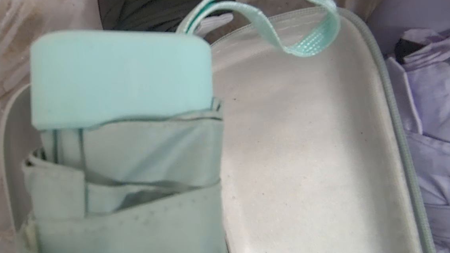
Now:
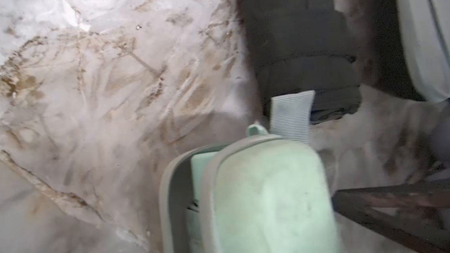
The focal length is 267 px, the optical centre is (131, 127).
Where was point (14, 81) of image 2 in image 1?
out of view
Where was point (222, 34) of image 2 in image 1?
out of view
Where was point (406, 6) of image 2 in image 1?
out of view
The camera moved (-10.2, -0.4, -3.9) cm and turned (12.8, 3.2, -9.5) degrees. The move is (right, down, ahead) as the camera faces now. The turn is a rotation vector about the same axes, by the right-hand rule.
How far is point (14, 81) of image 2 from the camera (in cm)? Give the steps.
In image 1: out of view, so can't triangulate
Depth by eye ≈ 15.8 cm
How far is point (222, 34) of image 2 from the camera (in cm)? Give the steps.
In image 1: out of view, so can't triangulate
Depth by eye ≈ 19.7 cm
